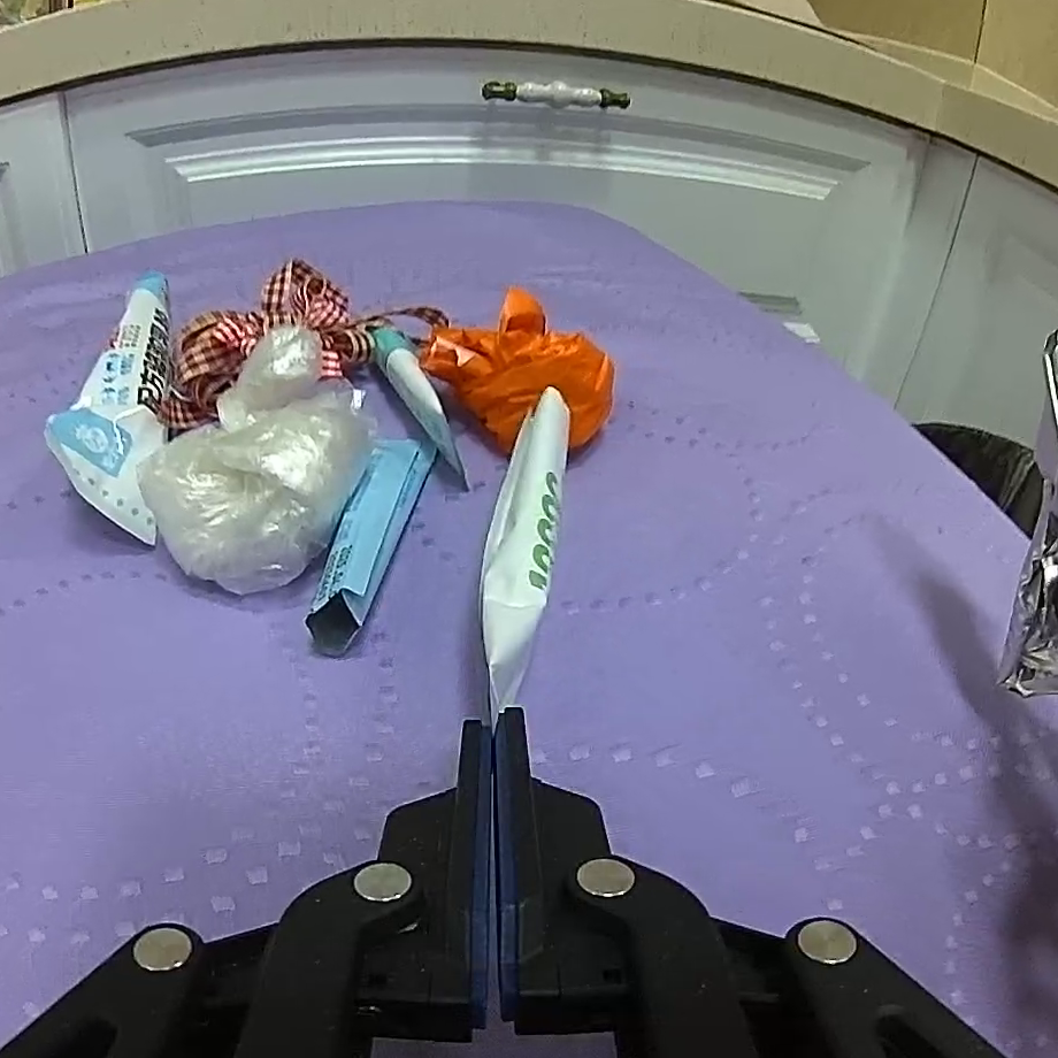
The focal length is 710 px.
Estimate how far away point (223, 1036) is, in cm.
6.2
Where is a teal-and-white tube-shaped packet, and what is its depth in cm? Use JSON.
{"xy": [522, 537], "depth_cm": 14.3}
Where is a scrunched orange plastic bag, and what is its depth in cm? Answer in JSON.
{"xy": [496, 372], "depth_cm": 20.6}
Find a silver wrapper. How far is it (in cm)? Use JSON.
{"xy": [1045, 662], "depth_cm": 13.1}
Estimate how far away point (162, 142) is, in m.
0.44
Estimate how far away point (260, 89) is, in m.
0.43
